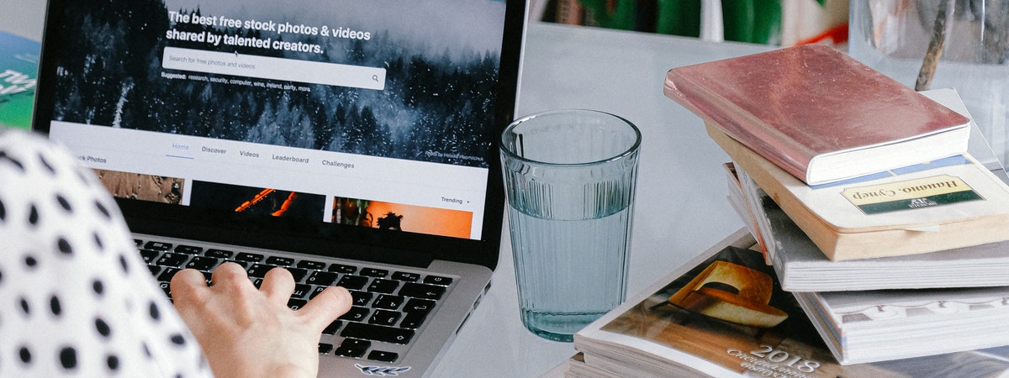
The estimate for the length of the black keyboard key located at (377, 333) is 4.0cm.
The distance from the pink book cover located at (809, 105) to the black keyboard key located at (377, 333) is 27.5cm.
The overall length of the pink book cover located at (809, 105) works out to 16.7cm.
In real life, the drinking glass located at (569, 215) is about 13.3cm long.
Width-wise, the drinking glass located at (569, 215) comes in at 7.1cm.
